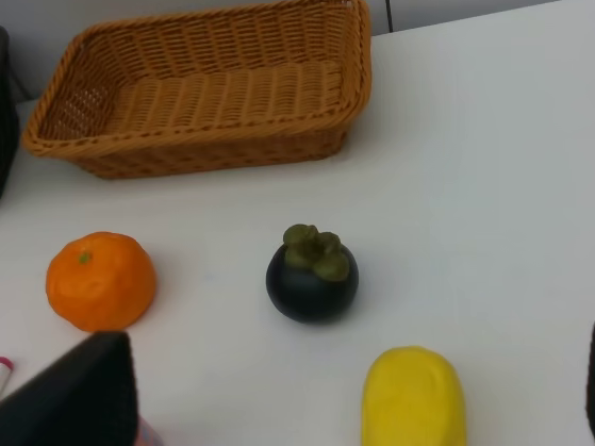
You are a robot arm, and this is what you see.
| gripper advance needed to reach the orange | 0.288 m |
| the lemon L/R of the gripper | right |
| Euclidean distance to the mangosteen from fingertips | 0.292 m |
